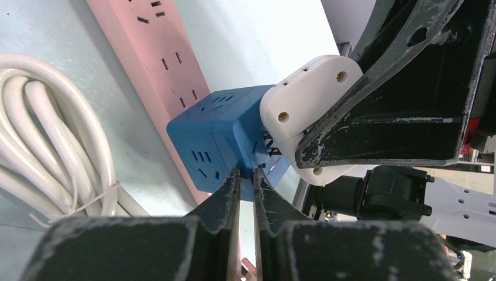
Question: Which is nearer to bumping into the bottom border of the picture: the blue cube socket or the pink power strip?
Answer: the blue cube socket

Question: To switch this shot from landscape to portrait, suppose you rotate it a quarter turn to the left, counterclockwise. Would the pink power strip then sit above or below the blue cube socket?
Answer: below

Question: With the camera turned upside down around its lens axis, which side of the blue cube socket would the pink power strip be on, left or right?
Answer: right

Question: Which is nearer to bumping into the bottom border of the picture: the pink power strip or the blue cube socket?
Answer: the blue cube socket

